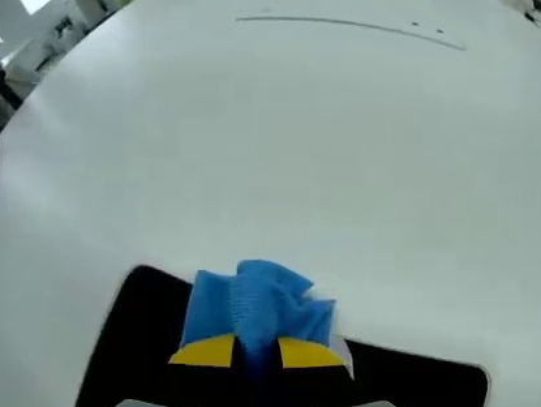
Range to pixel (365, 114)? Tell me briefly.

Its depth is about 195 millimeters.

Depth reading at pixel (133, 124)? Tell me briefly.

Looks like 233 millimeters.

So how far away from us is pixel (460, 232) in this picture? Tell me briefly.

Roughly 141 millimeters.

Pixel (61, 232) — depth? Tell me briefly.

Depth: 185 millimeters.

